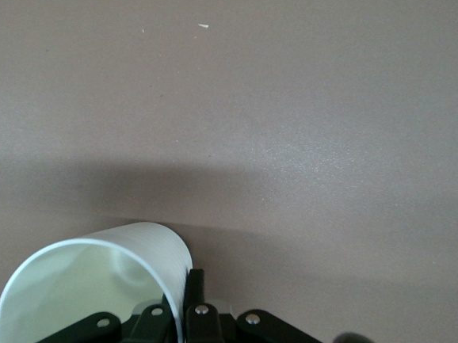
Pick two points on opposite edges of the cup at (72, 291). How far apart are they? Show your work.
True size ≈ 7.3 cm
Edge pixels: (2, 291), (184, 291)
Size in pixels = 184 - 2 = 182 px
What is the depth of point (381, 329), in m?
0.18
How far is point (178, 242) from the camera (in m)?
0.18
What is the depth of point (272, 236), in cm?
18.9
